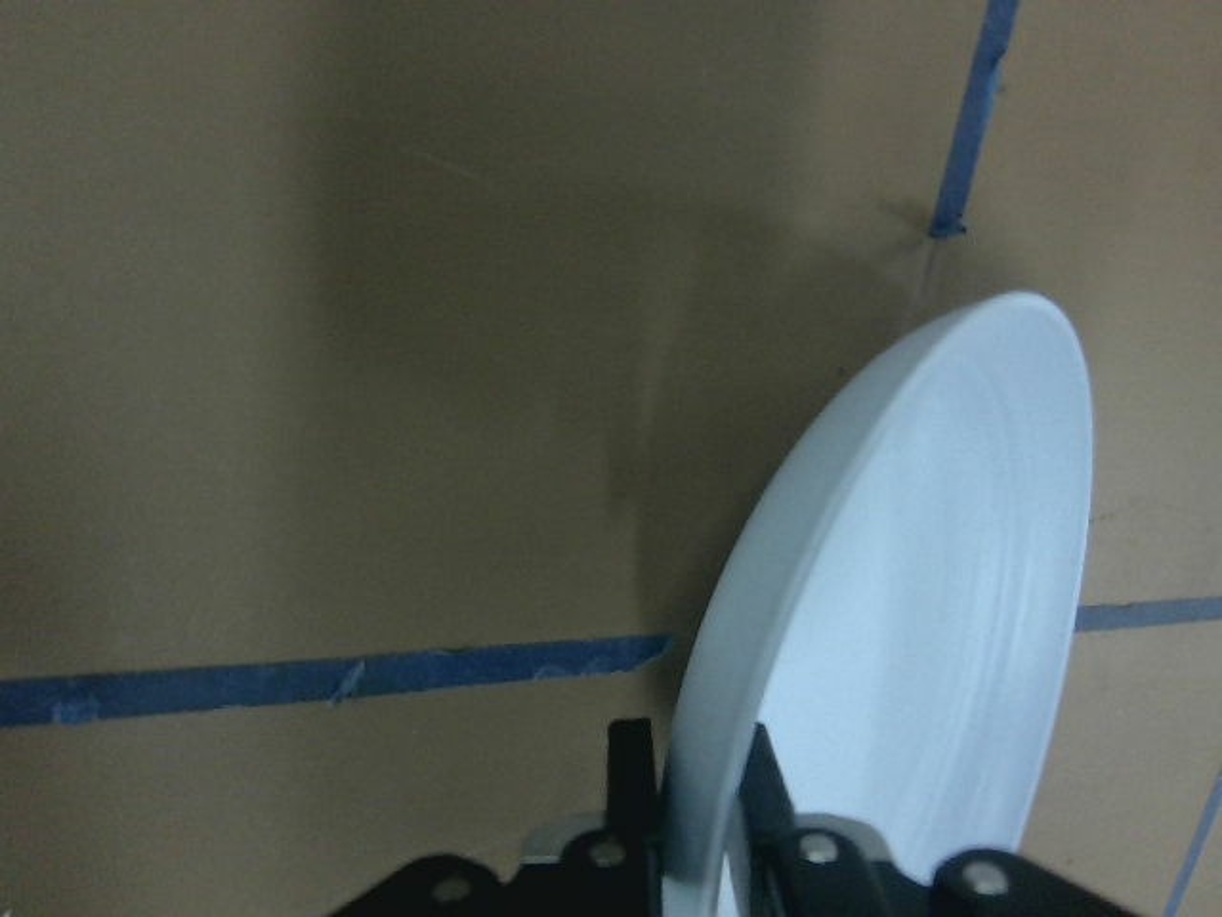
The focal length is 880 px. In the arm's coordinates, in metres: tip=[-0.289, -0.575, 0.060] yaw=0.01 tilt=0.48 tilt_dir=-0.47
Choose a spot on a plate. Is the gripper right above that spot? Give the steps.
Plate: at (888, 619)
Where the gripper would land: (559, 625)
Gap right in the image ≈ 0.095 m
Gap up in the image ≈ -0.016 m
Image right, in the arm's axes = (cos(yaw), sin(yaw)) = (cos(0.01), sin(0.01)) = (1.000, 0.010)
Image up, in the arm's axes = (-sin(yaw), cos(yaw)) = (-0.010, 1.000)
Move = gap right × image right + gap up × image up = 0.095 × (1.000, 0.010) + (-0.016) × (-0.010, 1.000) = (0.095, -0.015) m
New position = tip + move = (-0.289, -0.575) + (0.095, -0.015) = (-0.194, -0.590) m
Length of the move = √(0.095² + (-0.015)²) = 0.096 m
Lined up (within 0.02 m)? 0.096 ≥ 0.02, so no
